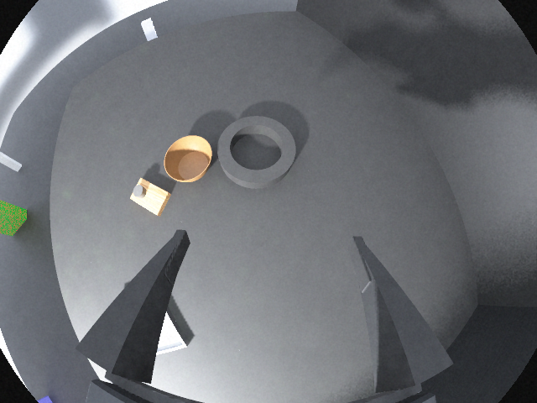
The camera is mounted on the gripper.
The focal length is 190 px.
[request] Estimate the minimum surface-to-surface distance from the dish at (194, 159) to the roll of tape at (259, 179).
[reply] 0.8 cm.
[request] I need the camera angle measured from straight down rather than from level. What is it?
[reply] 15 deg.
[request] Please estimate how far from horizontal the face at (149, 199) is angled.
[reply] 1 deg.
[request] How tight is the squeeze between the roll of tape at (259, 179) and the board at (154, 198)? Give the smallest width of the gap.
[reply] 8.7 cm.
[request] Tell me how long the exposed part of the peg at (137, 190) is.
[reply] 1.1 cm.
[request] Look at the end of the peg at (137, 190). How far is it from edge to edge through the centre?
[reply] 1.9 cm.
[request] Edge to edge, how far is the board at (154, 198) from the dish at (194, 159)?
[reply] 2.3 cm.
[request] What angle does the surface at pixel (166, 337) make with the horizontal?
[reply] 0 deg.
